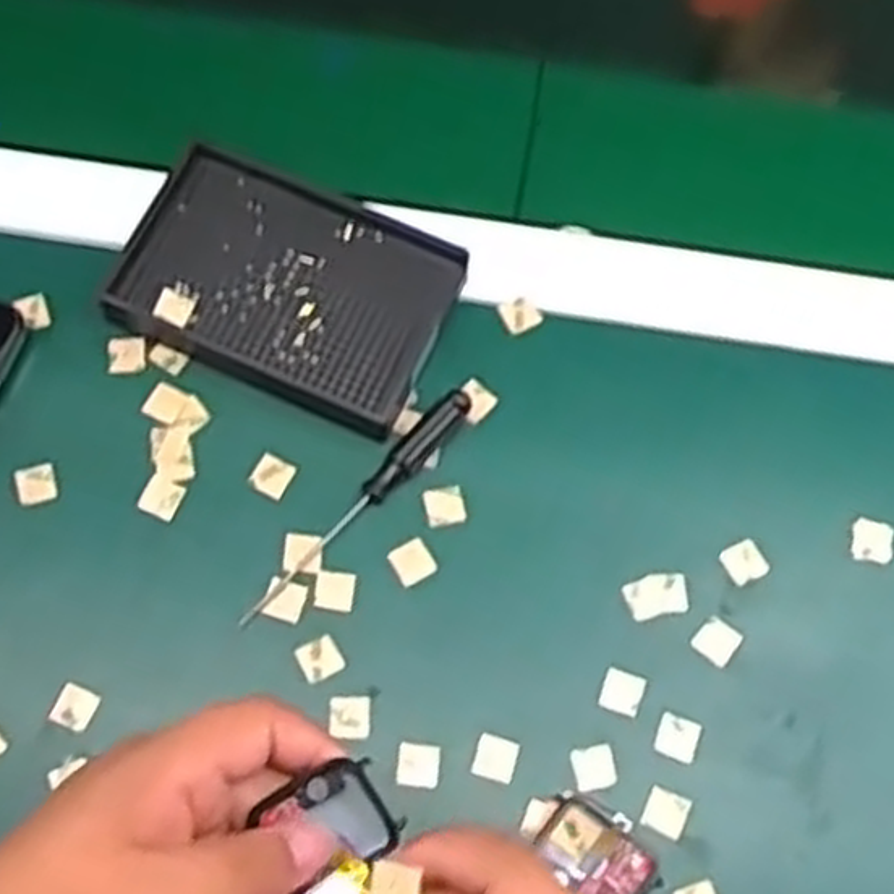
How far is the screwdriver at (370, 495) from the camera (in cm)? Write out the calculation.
Edge pixels: (465, 391), (245, 625)
True size parallel to the image plane ≈ 13.2 cm
Apparent size = √((465 − 245)² + (625 − 391)²) = 321 px
Focal length ≈ 1210 px
Distance = focal length × true size / apparent size = 1210 × 13.2 / 321 = 49.8 cm
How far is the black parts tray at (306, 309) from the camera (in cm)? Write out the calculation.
Edge pixels: (139, 221), (432, 351)
True size parallel to the image plane ≈ 14.1 cm
Apparent size = √((432 − 139)² + (351 − 221)²) = 321 px
Distance = focal length × true size / apparent size = 1210 × 14.1 / 321 = 53.1 cm
